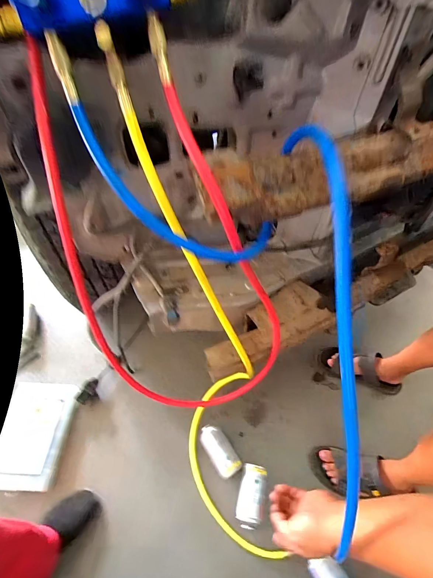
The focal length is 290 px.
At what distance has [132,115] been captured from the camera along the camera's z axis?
0.927 ft

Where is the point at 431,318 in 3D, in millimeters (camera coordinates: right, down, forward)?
(944, 129, 1292)

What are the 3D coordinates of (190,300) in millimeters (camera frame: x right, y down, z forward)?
(-49, 23, 565)

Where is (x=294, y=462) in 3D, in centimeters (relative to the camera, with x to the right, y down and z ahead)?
(22.4, 50.0, 85.0)

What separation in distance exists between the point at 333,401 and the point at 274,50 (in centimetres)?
94.3

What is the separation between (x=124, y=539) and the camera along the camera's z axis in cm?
75.7

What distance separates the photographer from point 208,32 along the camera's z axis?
17.00 inches

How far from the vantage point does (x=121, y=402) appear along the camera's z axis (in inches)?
35.88

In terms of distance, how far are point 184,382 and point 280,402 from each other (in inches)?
12.86

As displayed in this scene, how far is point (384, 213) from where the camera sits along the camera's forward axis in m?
0.550

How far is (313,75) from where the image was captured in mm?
378

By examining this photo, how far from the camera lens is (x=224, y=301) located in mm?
558

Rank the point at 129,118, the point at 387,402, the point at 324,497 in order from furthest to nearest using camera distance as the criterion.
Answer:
the point at 387,402
the point at 324,497
the point at 129,118

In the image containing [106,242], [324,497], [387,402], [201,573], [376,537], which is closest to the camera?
[376,537]

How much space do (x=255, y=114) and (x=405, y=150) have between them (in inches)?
7.94

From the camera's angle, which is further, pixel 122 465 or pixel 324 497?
pixel 122 465

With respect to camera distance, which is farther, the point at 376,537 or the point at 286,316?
the point at 286,316

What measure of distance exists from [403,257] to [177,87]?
0.557m

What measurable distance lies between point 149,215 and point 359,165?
0.854 feet

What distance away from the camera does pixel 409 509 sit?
30.7 centimetres

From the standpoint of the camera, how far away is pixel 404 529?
303 mm

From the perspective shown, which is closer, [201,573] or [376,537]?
[376,537]

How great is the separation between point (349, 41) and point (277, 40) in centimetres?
8.6
